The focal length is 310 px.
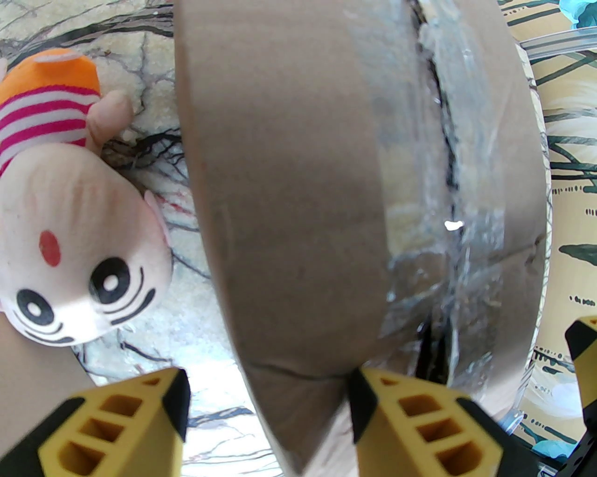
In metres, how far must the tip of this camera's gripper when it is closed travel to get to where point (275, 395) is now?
0.027

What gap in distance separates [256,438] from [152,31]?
14.33 inches

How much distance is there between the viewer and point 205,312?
0.723 ft

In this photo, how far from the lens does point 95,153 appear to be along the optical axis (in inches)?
5.29

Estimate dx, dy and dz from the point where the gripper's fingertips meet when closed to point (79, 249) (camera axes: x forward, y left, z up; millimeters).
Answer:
(19, 74, 37)

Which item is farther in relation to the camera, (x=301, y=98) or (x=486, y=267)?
(x=486, y=267)

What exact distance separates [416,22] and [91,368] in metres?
0.282

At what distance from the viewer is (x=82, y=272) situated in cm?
11.1

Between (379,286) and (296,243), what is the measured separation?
2.5 centimetres

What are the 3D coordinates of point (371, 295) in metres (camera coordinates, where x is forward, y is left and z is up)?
(0.071, -0.024, -0.016)

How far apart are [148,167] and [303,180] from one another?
0.167m

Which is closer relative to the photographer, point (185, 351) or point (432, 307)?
point (432, 307)

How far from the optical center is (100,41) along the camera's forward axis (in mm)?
174

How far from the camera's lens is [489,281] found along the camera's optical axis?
8.2 centimetres

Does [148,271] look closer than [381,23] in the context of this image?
No

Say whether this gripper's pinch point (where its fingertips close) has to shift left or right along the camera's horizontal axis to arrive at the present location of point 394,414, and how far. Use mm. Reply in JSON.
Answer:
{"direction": "right", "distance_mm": 35}

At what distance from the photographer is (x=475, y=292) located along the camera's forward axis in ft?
0.266

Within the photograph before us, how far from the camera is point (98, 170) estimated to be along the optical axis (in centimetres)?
12.5

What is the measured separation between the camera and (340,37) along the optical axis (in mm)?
61

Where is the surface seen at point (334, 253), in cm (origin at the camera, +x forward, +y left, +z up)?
(6.6, -1.3, -0.5)

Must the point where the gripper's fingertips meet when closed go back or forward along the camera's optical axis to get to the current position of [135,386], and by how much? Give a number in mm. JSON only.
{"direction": "back", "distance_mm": 20}

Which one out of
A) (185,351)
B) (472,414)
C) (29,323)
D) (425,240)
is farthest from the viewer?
(185,351)

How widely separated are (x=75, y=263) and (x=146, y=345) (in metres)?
0.124

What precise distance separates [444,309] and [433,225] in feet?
0.090

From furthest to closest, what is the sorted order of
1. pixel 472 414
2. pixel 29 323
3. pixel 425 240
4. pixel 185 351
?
pixel 185 351 → pixel 29 323 → pixel 425 240 → pixel 472 414

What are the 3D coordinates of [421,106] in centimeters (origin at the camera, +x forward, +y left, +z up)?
(6.9, -3.9, 3.2)

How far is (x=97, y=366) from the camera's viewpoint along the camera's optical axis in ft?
0.644
